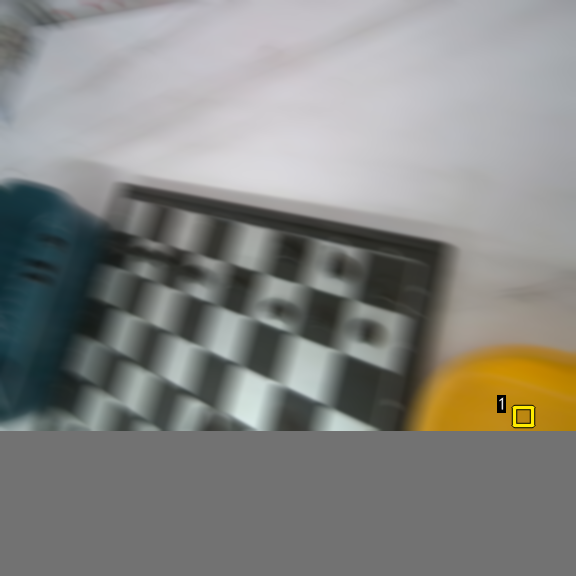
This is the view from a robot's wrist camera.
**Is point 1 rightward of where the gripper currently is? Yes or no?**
Yes

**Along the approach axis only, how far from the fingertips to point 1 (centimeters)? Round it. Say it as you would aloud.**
Five centimetres

